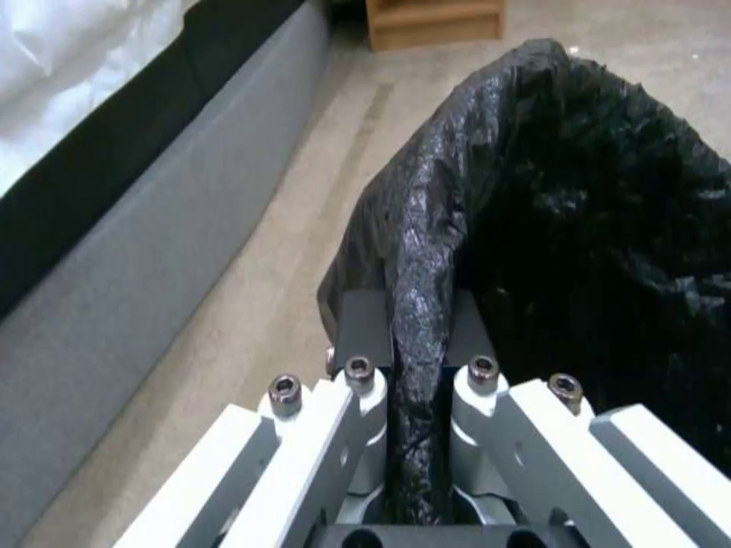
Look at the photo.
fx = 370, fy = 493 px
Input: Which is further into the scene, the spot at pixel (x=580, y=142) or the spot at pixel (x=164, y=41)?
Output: It would be the spot at pixel (x=164, y=41).
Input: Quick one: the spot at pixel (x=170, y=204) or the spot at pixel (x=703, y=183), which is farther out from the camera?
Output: Probably the spot at pixel (x=170, y=204).
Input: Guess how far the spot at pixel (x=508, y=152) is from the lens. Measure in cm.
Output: 14.8 centimetres.
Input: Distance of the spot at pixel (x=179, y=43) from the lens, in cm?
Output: I'd estimate 53.8 centimetres.
